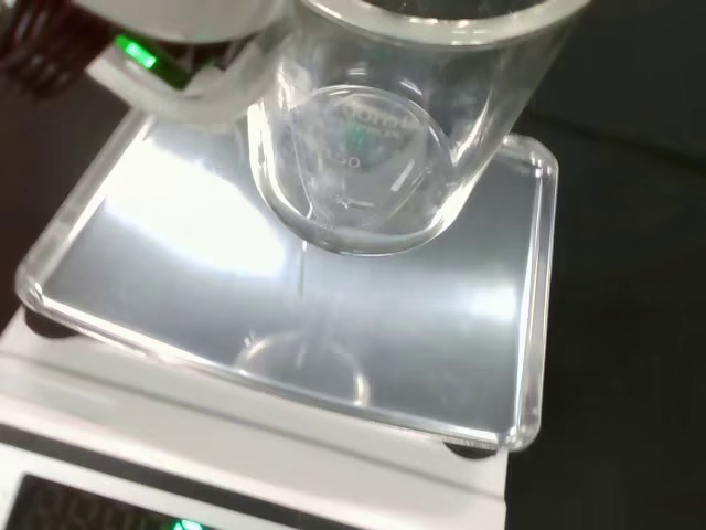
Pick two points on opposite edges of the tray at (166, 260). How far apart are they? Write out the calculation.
Actual size ≈ 19.4 cm
Opposite edges: (27, 258), (546, 295)
Apparent size = √((546 - 27)² + (295 - 258)²) = 520 px
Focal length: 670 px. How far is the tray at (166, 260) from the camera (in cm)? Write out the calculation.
Distance = focal length · actual size / apparent size = 670 · 19.4 / 520 = 25.0 cm
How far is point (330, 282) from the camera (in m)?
0.26
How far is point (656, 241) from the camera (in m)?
0.40
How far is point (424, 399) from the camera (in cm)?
23.7
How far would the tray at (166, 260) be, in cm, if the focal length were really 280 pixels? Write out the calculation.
Distance = focal length · actual size / apparent size = 280 · 19.4 / 520 = 10.4 cm
